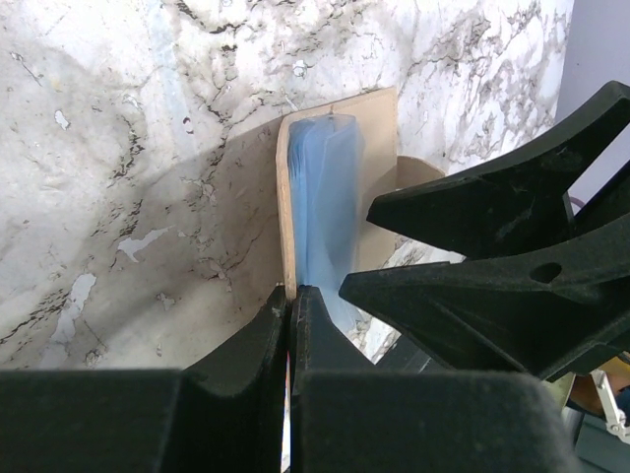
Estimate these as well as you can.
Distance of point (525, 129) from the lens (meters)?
Roughly 0.486 meters from the viewpoint.
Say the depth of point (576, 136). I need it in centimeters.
The camera is 17.7 centimeters from point (576, 136).
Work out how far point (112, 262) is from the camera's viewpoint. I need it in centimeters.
Its depth is about 13.6 centimeters.
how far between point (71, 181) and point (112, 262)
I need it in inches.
Roughly 1.1 inches in a straight line.
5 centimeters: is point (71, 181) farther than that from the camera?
Yes.
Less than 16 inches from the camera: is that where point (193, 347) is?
Yes.
